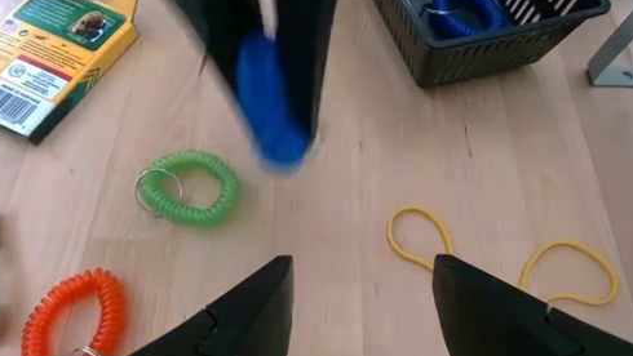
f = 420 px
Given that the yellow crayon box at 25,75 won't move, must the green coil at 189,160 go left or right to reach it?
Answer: Left.
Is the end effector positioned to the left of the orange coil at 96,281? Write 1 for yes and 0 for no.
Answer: 0
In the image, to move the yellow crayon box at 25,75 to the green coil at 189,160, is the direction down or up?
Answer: Down.
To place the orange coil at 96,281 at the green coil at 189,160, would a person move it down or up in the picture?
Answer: Up.
